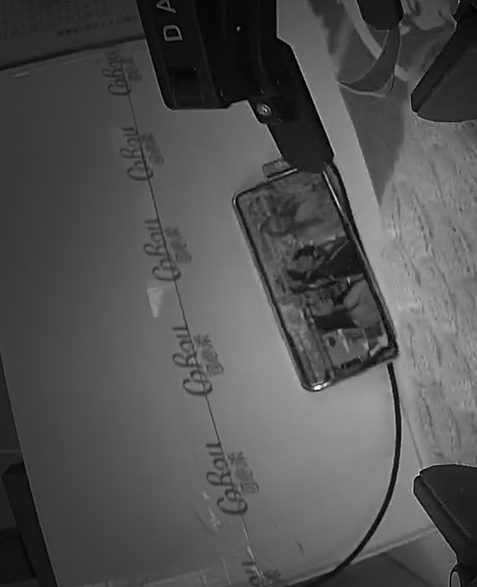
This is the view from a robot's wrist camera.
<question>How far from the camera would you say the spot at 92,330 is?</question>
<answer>Roughly 441 mm.</answer>
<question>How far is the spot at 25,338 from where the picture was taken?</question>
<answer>The camera is 435 mm from the spot at 25,338.</answer>
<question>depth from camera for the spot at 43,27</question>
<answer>I'd say 521 mm.</answer>
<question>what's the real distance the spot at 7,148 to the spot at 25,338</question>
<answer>Approximately 164 mm.</answer>
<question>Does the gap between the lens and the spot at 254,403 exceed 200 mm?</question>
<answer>yes</answer>
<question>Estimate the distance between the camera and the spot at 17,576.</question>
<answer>Maybe 445 mm.</answer>
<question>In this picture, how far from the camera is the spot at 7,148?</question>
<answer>Maybe 482 mm.</answer>
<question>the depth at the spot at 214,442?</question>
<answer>Somewhere near 423 mm.</answer>
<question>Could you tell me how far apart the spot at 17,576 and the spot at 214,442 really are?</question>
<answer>Roughly 209 mm.</answer>
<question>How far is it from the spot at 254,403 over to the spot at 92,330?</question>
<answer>It comes to 128 mm.</answer>
